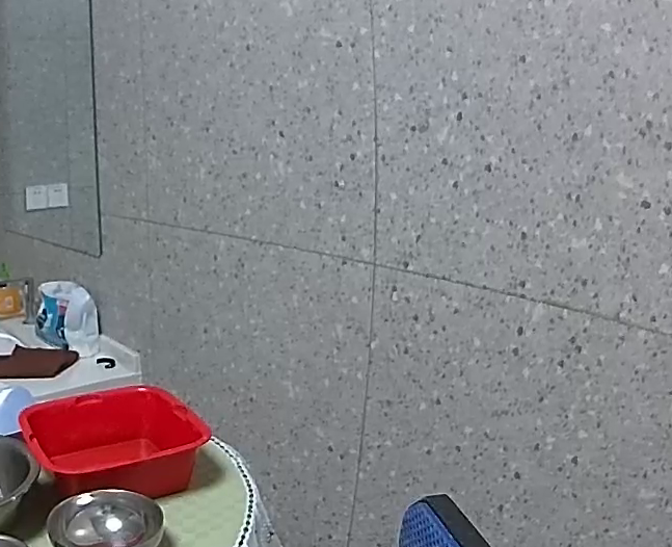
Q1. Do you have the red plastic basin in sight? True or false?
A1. True.

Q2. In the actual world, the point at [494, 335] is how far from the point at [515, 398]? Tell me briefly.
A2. Estimated: 8.8 centimetres.

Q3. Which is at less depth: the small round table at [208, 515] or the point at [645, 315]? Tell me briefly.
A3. Closer: the point at [645, 315]

